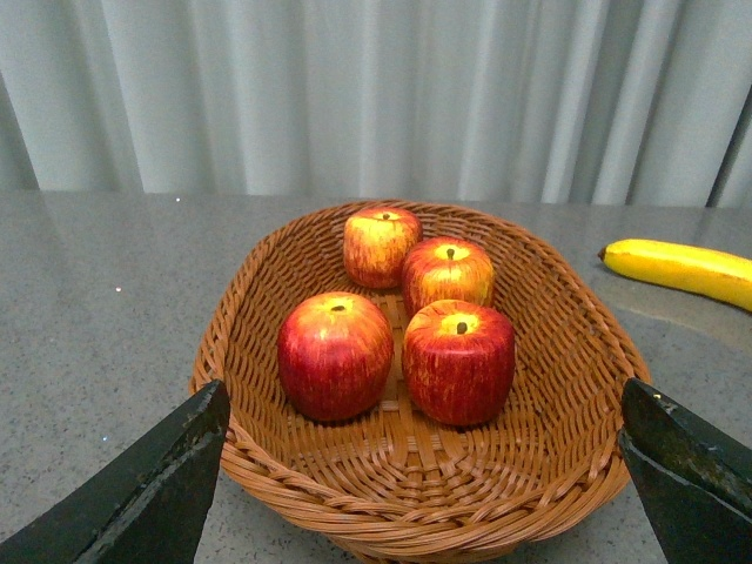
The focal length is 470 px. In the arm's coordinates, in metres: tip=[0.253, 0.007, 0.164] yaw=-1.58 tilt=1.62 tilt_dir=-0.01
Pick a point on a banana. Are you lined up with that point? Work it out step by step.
Banana: pixel (711, 273)
Spot straight below the gripper: below the picture
Offset right in the picture ≈ 0.301 m
Offset up in the picture ≈ 0.304 m
Picture right, in the arm's axes = (cos(yaw), sin(yaw)) = (cos(-1.58), sin(-1.58)) = (-0.009, -1.000)
Picture up, in the arm's axes = (-sin(yaw), cos(yaw)) = (1.000, -0.009)
Move = offset right × picture right + offset up × picture up = 0.301 × (-0.009, -1.000) + 0.304 × (1.000, -0.009) = (0.301, -0.304) m
Target = tip + move = (0.253, 0.007) + (0.301, -0.304) = (0.554, -0.297) m
Distance to move = √(0.301² + (-0.304)²) = 0.428 m
Lined up (within 0.02 m)? 0.428 ≥ 0.02, so no
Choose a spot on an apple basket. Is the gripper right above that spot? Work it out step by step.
Apple basket: pixel (401, 487)
Spot straight below the gripper: below the picture
Offset right in the picture ≈ 0.007 m
Offset up in the picture ≈ 0.084 m
Picture right, in the arm's axes = (cos(yaw), sin(yaw)) = (cos(-1.58), sin(-1.58)) = (-0.009, -1.000)
Picture up, in the arm's axes = (-sin(yaw), cos(yaw)) = (1.000, -0.009)
Move = offset right × picture right + offset up × picture up = 0.007 × (-0.009, -1.000) + 0.084 × (1.000, -0.009) = (0.084, -0.008) m
Target = tip + move = (0.253, 0.007) + (0.084, -0.008) = (0.337, -0.001) m
Distance to move = √(0.084² + (-0.008)²) = 0.084 m
Lined up (within 0.02 m)? 0.084 ≥ 0.02, so no
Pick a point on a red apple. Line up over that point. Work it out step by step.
Red apple: pixel (380, 234)
Spot straight below the gripper: below the picture
Offset right in the picture ≈ -0.004 m
Offset up in the picture ≈ 0.276 m
Picture right, in the arm's axes = (cos(yaw), sin(yaw)) = (cos(-1.58), sin(-1.58)) = (-0.009, -1.000)
Picture up, in the arm's axes = (-sin(yaw), cos(yaw)) = (1.000, -0.009)
Move = offset right × picture right + offset up × picture up = -0.004 × (-0.009, -1.000) + 0.276 × (1.000, -0.009) = (0.276, 0.002) m
Target = tip + move = (0.253, 0.007) + (0.276, 0.002) = (0.529, 0.009) m
Distance to move = √(0.276² + 0.002²) = 0.276 m
Lined up before moving (within 0.02 m)? 0.276 ≥ 0.02, so no
